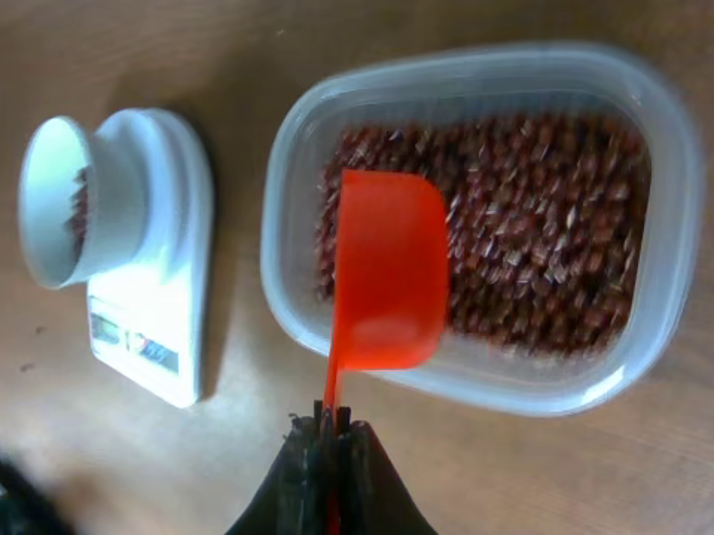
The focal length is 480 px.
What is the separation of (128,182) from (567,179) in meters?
0.283

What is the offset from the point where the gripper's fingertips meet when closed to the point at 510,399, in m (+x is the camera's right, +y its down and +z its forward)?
(0.054, 0.009, 0.067)

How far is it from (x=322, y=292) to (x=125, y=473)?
1.150 ft

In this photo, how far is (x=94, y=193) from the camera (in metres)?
0.302

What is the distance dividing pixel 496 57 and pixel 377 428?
205 mm

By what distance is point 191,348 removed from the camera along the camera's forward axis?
0.357 m

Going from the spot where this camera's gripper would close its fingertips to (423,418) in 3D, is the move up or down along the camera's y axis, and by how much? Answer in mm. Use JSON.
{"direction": "down", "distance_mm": 47}

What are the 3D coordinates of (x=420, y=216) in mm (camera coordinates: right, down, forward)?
(15, -12, 114)

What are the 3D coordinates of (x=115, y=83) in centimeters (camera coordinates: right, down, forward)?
(-23.1, -17.5, 45.0)

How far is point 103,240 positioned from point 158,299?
69 mm

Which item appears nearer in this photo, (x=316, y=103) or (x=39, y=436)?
(x=316, y=103)

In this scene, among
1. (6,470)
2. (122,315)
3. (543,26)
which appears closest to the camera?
(543,26)

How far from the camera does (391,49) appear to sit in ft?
0.888

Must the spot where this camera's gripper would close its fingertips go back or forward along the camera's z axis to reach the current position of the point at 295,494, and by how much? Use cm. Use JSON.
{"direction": "back", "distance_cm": 3.1}

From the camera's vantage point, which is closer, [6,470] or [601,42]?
[601,42]

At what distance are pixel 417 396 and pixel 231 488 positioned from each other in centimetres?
18.4

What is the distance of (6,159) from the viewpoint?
61.9 centimetres

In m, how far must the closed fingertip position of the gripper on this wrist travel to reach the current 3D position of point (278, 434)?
0.250

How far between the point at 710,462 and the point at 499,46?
200mm

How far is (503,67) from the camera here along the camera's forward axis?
163 mm

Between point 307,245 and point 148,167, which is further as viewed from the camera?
point 148,167

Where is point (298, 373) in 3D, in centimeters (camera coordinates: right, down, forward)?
(-3.9, 7.0, 31.5)

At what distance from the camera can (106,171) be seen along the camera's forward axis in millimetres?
314

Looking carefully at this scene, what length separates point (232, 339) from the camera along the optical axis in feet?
1.159

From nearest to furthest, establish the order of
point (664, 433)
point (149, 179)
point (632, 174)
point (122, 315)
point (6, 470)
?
1. point (632, 174)
2. point (664, 433)
3. point (149, 179)
4. point (122, 315)
5. point (6, 470)

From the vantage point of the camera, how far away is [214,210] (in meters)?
0.363

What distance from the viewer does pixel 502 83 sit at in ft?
0.553
